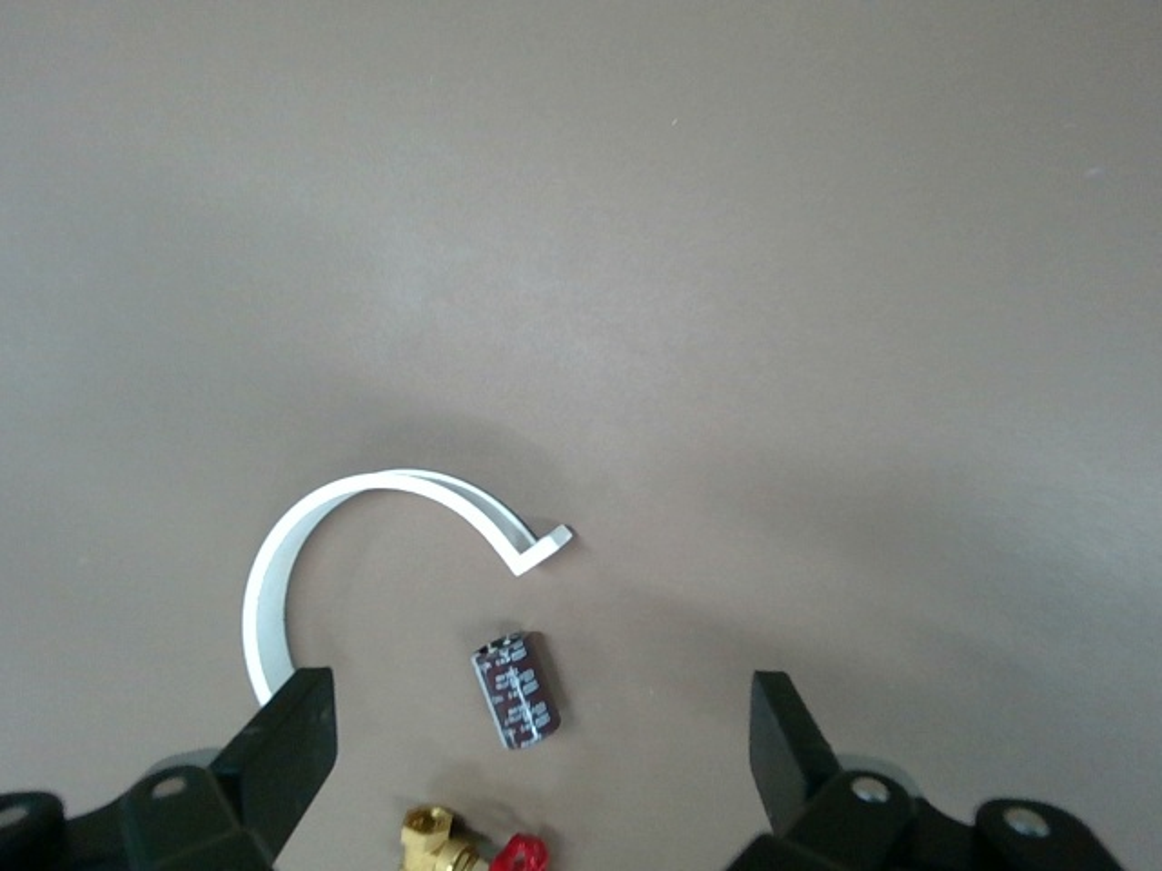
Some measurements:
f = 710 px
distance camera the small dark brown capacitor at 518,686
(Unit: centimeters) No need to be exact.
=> 33
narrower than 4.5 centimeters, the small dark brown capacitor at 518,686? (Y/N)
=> Y
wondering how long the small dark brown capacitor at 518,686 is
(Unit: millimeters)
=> 49
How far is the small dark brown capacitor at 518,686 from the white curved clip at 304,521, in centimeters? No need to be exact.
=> 14
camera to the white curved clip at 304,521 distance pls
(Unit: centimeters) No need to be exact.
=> 35
